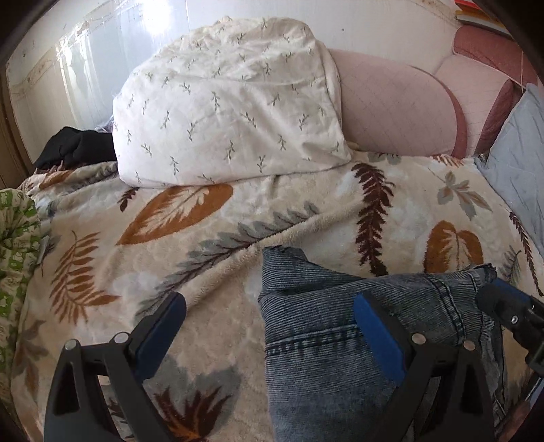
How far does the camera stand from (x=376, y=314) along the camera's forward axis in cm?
8.2

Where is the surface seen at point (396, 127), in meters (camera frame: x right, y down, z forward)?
(0.252, -0.209, 0.315)

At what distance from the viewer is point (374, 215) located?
0.732 feet

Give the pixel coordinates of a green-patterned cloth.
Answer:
[17, 238]

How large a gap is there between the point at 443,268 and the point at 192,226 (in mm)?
292

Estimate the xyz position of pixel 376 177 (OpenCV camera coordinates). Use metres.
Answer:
(0.158, -0.083, 0.271)

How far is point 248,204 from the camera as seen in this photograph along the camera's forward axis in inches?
9.76

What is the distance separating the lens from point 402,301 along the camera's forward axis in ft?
0.33

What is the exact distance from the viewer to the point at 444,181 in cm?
27.7

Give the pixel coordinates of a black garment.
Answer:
(75, 146)

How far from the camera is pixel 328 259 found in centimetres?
19.0

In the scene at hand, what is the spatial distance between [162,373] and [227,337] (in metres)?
0.07

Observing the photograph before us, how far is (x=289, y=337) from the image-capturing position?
0.343ft

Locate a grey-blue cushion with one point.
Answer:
[520, 160]

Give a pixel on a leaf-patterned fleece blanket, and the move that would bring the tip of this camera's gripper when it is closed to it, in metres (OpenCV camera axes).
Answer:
(190, 238), offset (-0.084, -0.030, 0.087)

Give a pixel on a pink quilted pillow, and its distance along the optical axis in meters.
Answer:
(398, 112), 0.300 meters

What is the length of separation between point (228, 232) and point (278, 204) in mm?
70

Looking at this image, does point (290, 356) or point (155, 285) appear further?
point (155, 285)

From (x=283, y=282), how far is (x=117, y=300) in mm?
171

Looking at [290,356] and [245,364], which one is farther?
[245,364]

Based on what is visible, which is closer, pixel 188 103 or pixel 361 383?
pixel 361 383

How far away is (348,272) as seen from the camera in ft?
0.59
